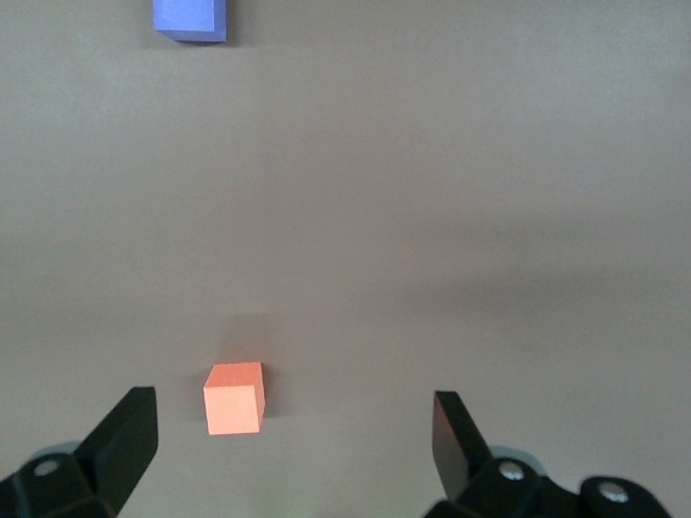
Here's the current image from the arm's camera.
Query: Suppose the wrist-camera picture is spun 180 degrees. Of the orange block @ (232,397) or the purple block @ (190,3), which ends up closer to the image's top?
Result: the orange block
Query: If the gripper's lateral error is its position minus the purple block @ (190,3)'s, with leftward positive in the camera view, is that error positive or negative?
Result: negative
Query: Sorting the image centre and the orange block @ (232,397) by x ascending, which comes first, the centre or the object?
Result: the object
